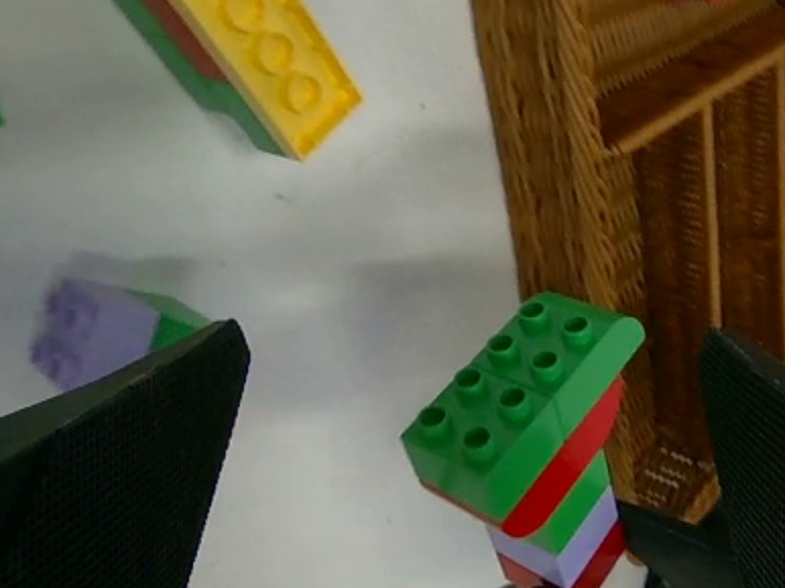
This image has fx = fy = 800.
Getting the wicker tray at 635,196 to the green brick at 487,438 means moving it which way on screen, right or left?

left

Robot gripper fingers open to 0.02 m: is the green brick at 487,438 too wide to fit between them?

yes

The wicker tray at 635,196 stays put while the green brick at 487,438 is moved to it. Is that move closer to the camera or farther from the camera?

farther

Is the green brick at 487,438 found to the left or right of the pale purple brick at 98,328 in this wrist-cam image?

right

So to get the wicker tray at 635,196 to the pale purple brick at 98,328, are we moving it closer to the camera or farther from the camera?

closer

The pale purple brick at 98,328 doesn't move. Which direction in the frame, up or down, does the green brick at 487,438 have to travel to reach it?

up

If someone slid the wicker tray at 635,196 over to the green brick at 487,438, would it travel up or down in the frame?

down

